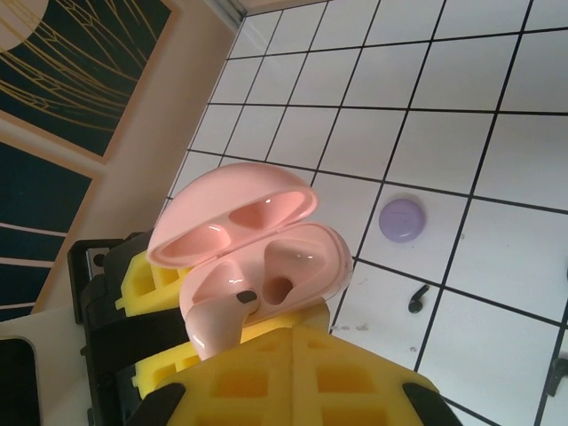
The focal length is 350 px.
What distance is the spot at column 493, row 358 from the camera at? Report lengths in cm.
In camera coordinates, the spot at column 493, row 358 has a depth of 31.5 centimeters.

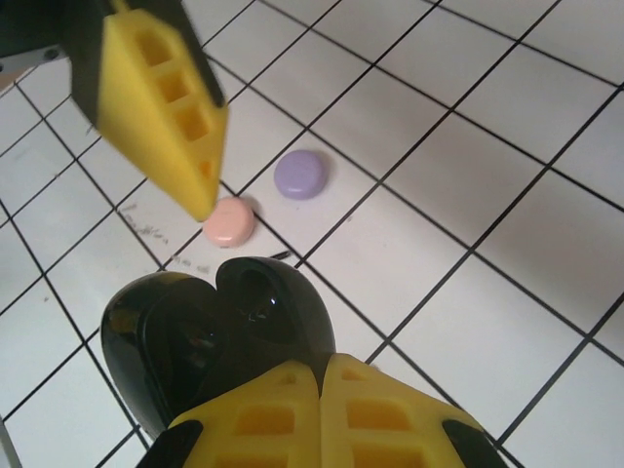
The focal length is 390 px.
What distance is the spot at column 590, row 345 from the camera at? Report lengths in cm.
In camera coordinates, the spot at column 590, row 345 has a depth of 27.0 centimeters.

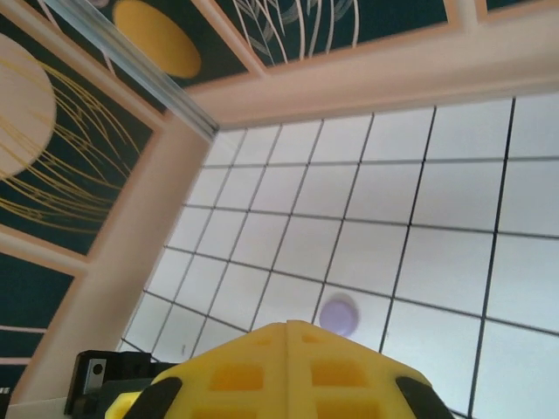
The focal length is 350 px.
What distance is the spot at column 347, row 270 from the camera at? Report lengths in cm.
In camera coordinates, the spot at column 347, row 270 has a depth of 48.2 centimeters.

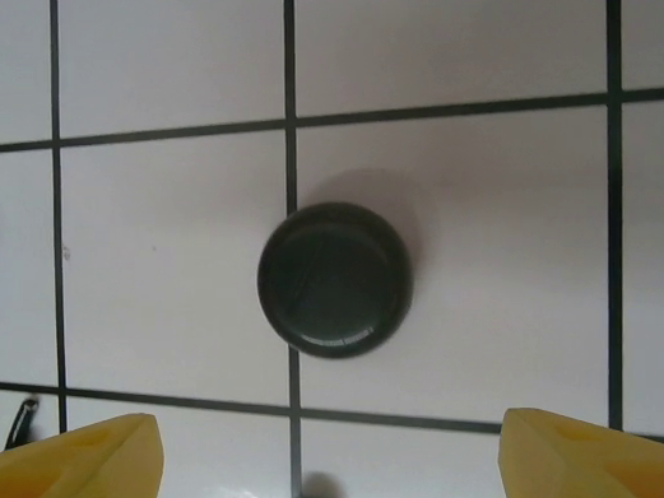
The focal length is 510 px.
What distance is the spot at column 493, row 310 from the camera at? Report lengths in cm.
In camera coordinates, the spot at column 493, row 310 has a depth of 15.7 centimeters.

